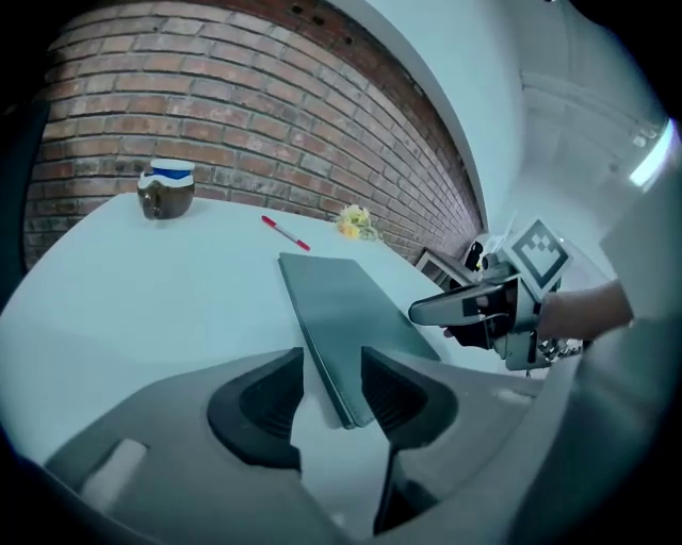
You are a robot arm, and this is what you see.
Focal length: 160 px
proximity winner the spot at (278, 219) vs the spot at (442, 201) = spot at (278, 219)
the spot at (275, 315) minus the spot at (340, 357) depth (centimetres) = 2
the spot at (476, 220) / the spot at (340, 357) distance (centimetres) = 256
